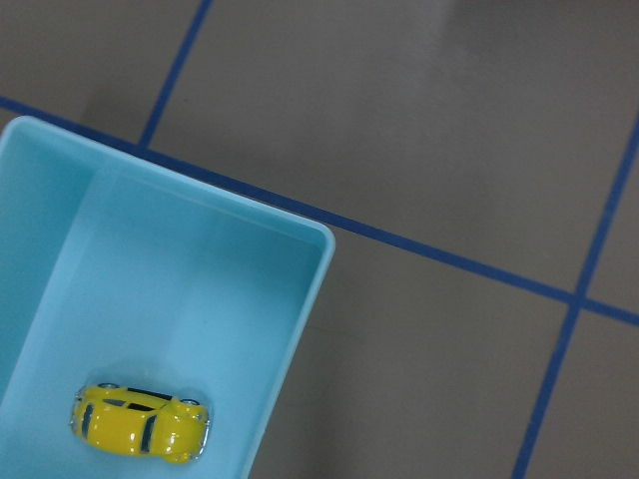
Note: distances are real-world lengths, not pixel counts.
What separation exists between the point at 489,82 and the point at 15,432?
519 millimetres

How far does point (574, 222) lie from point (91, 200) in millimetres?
425

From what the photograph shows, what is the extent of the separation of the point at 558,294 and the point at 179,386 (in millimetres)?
335

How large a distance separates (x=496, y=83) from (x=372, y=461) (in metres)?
0.347

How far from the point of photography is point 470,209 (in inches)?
15.84

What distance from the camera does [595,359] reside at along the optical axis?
15.25 inches

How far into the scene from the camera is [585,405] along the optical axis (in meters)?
0.385

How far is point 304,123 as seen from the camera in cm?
41.5

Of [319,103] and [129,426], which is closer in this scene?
[129,426]

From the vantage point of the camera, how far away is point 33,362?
40.3cm

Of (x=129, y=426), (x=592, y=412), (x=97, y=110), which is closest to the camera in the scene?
(x=129, y=426)

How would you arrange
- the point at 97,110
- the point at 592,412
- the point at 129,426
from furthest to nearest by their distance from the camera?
the point at 97,110
the point at 592,412
the point at 129,426

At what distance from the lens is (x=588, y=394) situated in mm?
386

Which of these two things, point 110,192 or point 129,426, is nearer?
point 129,426

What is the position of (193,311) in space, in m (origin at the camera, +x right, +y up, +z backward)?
(-0.110, -0.065, -0.401)

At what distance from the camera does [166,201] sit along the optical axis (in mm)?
411

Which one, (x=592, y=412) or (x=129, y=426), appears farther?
(x=592, y=412)

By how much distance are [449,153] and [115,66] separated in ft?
1.039

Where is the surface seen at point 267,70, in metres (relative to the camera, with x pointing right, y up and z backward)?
(-0.048, 0.153, -0.420)

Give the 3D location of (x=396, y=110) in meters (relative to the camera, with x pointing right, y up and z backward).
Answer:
(0.069, 0.114, -0.412)

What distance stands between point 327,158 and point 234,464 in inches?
10.90

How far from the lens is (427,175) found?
1.333 feet

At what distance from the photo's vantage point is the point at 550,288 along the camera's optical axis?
1.292 feet
